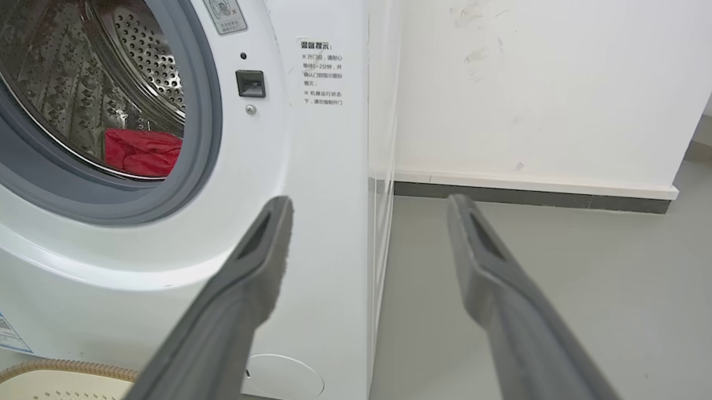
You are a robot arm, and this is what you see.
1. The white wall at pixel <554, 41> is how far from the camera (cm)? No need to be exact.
around 78 cm
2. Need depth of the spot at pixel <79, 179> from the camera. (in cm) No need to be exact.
around 48 cm
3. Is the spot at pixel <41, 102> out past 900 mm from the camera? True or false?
false
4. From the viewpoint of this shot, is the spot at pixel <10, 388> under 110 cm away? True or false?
true
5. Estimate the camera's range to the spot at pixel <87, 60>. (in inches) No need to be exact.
around 27 in
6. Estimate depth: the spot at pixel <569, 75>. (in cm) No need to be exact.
around 81 cm
